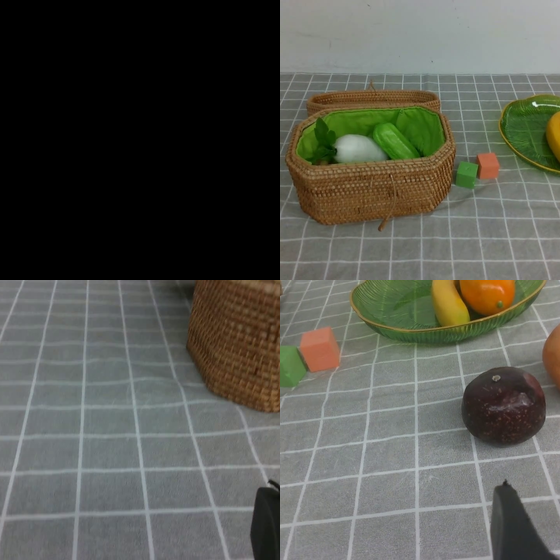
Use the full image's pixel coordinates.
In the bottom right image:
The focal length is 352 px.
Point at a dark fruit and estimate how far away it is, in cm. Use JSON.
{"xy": [504, 406], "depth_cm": 25.5}
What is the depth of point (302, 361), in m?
0.429
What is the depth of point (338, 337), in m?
0.480
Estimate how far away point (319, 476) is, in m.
0.304
